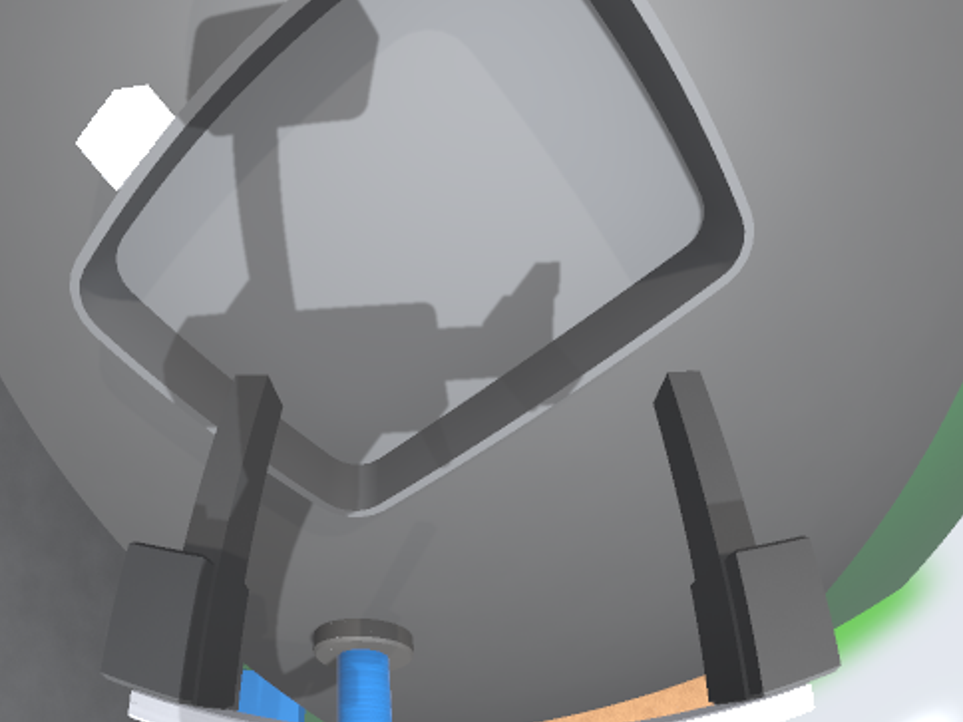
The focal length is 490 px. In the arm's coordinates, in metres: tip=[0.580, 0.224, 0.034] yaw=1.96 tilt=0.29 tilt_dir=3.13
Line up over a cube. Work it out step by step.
Cube: at (124, 132)
Where the gripper would land: (442, 262)
Error right in the image ≈ -0.110 m
Error up in the image ≈ 0.071 m
Image right, in the arm's axes = (cos(yaw), sin(yaw)) = (cos(1.96), sin(1.96)) = (-0.379, 0.925)
Image up, in the arm's axes = (-sin(yaw), cos(yaw)) = (-0.925, -0.379)
Move = error right × image right + error up × image up = -0.110 × (-0.379, 0.925) + 0.071 × (-0.925, -0.379) = (-0.024, -0.129) m
Target = tip + move = (0.580, 0.224) + (-0.024, -0.129) = (0.556, 0.095) m
Distance to move = √((-0.024)² + (-0.129)²) = 0.131 m
Lined up before moving (within 0.02 m)? 0.131 ≥ 0.02, so no
